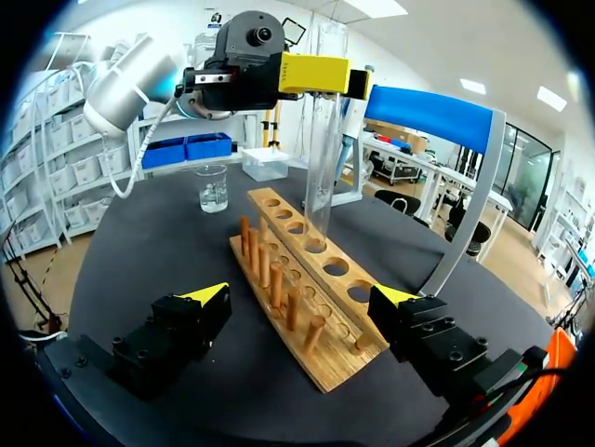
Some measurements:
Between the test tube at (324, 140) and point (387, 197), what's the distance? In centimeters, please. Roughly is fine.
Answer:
111
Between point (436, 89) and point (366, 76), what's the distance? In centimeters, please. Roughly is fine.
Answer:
654
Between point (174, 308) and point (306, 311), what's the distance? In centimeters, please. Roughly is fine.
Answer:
16
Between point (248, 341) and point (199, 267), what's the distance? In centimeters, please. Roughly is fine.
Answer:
13
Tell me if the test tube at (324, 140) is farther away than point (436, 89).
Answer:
no
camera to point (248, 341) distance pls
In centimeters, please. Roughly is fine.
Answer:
16
